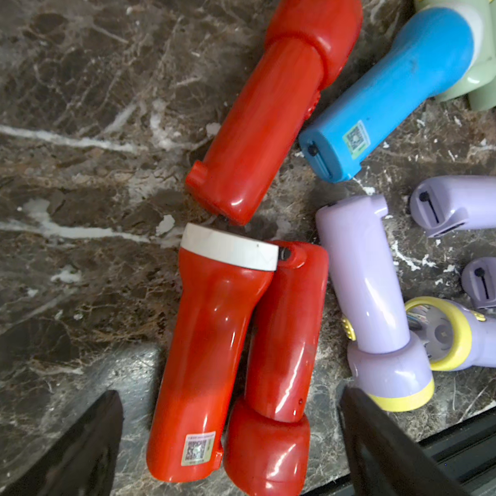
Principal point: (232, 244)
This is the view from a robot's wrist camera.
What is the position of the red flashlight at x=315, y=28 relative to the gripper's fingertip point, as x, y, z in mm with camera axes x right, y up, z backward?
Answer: (41, 150, -39)
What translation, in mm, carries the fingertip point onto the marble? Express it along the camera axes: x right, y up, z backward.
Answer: (-95, 107, -35)
